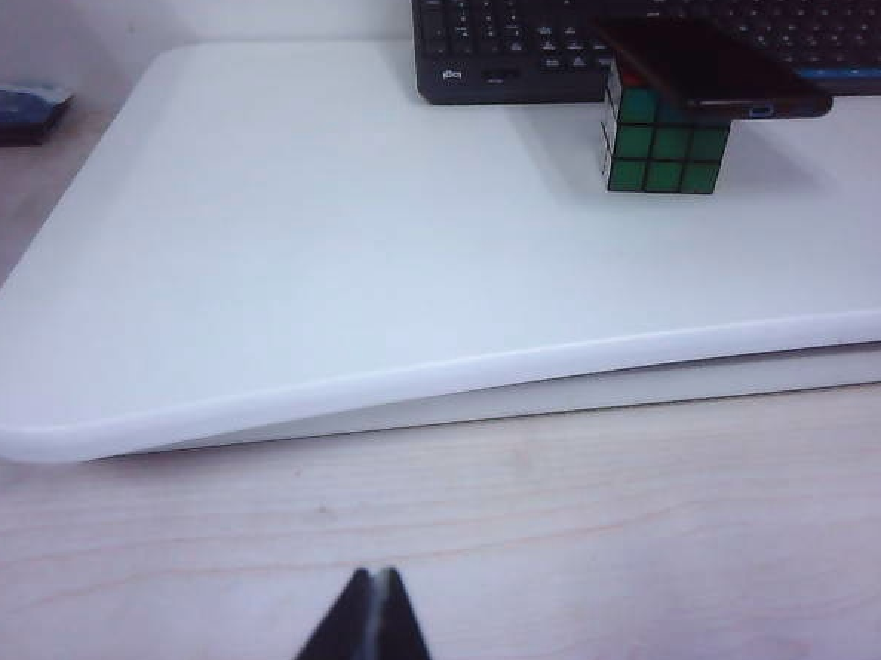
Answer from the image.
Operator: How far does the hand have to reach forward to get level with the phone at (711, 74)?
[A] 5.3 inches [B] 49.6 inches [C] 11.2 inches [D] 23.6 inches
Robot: [C]
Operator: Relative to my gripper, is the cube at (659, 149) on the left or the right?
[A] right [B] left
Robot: [A]
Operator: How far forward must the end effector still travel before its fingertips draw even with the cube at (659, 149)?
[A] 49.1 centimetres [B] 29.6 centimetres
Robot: [B]
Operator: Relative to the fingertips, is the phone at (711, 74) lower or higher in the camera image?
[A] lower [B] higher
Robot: [B]
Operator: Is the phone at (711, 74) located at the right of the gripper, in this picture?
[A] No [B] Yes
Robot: [B]
